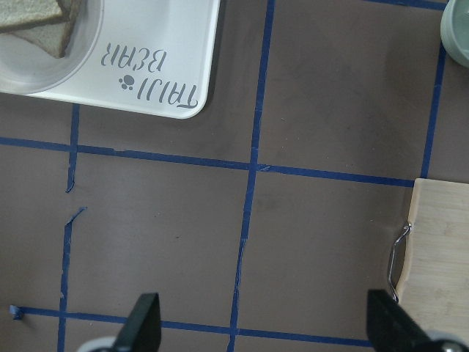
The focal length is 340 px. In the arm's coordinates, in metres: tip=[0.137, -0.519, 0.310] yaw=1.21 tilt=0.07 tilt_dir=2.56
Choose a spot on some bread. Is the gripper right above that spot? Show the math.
Bread: at (18, 14)
Going straight down, the gripper lands at: (242, 209)
Offset right in the image: about -0.257 m
Offset up in the image: about 0.246 m
Image right, in the arm's axes = (cos(yaw), sin(yaw)) = (cos(1.21), sin(1.21)) = (0.353, 0.936)
Image up, in the arm's axes = (-sin(yaw), cos(yaw)) = (-0.936, 0.353)
Move = offset right * image right + offset up * image up = -0.257 * (0.353, 0.936) + 0.246 * (-0.936, 0.353) = (-0.321, -0.154) m
Target = tip + move = (0.137, -0.519) + (-0.321, -0.154) = (-0.184, -0.673) m
Length of the move = sqrt((-0.321)^2 + (-0.154)^2) = 0.356 m
Lined up (within 0.02 m)? 0.356 >= 0.02, so no
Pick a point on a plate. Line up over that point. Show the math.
Plate: at (30, 71)
Going straight down, the gripper lands at: (242, 209)
Offset right in the image: about -0.261 m
Offset up in the image: about 0.186 m
Image right, in the arm's axes = (cos(yaw), sin(yaw)) = (cos(1.21), sin(1.21)) = (0.353, 0.936)
Image up, in the arm's axes = (-sin(yaw), cos(yaw)) = (-0.936, 0.353)
Move = offset right * image right + offset up * image up = -0.261 * (0.353, 0.936) + 0.186 * (-0.936, 0.353) = (-0.266, -0.179) m
Target = tip + move = (0.137, -0.519) + (-0.266, -0.179) = (-0.129, -0.698) m
Length of the move = sqrt((-0.266)^2 + (-0.179)^2) = 0.321 m
Lined up already (within 0.02 m)? 0.321 >= 0.02, so no
